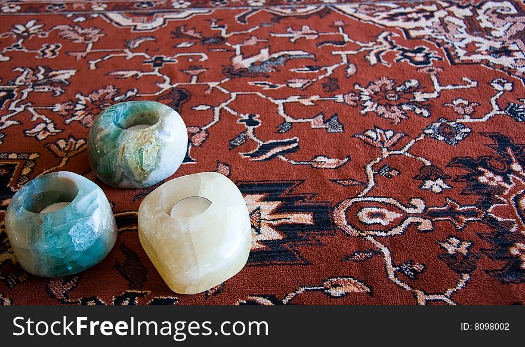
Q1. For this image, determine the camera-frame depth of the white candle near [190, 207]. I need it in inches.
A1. Approx. 25.1 in.

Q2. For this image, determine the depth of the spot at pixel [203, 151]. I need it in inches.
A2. Approx. 31.1 in.

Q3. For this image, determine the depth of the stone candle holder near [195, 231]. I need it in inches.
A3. Approx. 23.8 in.

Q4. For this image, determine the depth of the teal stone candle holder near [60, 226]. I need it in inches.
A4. Approx. 23.9 in.

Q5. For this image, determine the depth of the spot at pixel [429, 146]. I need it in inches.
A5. Approx. 30.6 in.

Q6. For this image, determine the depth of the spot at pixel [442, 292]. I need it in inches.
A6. Approx. 24.6 in.

